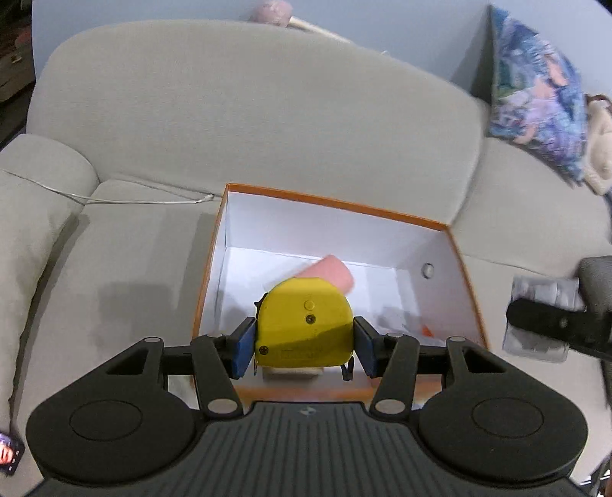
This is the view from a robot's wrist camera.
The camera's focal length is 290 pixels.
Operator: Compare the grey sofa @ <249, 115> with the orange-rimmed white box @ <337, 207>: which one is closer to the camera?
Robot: the orange-rimmed white box
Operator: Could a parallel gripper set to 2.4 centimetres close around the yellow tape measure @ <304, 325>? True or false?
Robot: false
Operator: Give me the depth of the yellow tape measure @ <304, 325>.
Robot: 14.5 centimetres
